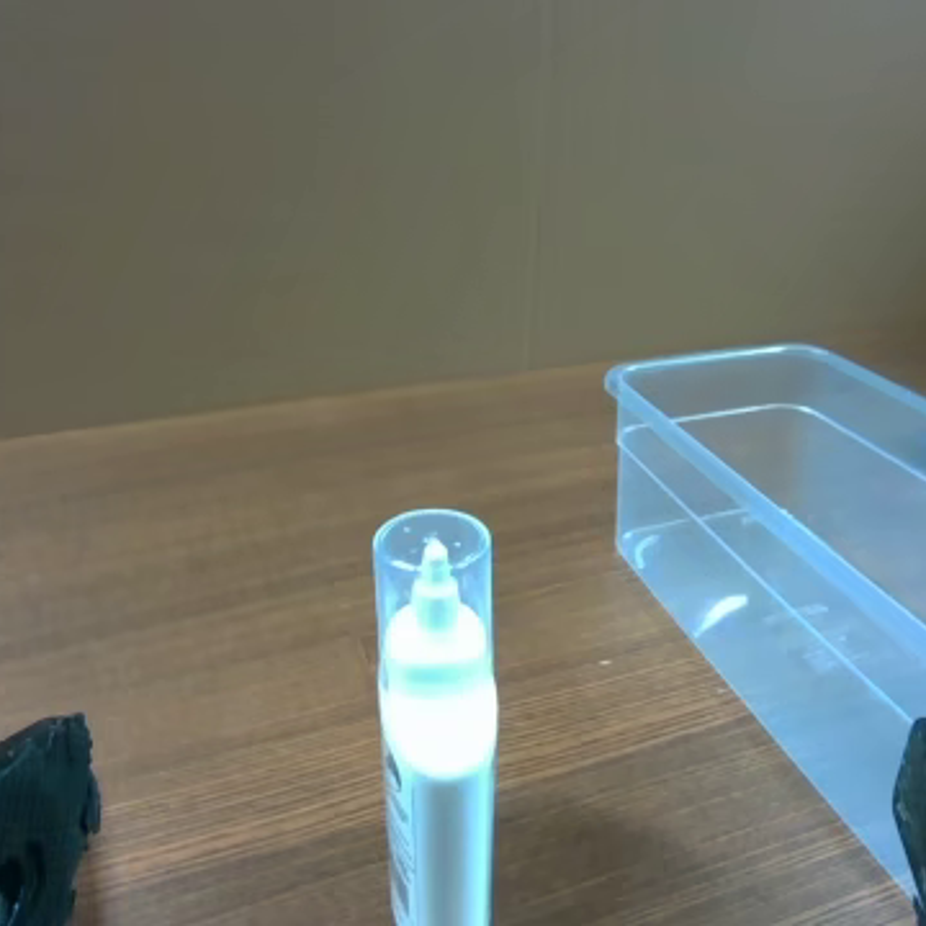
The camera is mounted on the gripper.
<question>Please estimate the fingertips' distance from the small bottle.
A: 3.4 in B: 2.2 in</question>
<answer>A: 3.4 in</answer>
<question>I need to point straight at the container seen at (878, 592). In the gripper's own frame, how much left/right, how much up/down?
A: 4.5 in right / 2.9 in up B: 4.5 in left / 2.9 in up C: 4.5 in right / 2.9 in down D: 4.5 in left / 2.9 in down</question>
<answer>C: 4.5 in right / 2.9 in down</answer>
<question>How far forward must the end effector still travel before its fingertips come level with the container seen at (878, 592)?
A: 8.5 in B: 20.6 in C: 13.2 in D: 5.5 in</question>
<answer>D: 5.5 in</answer>
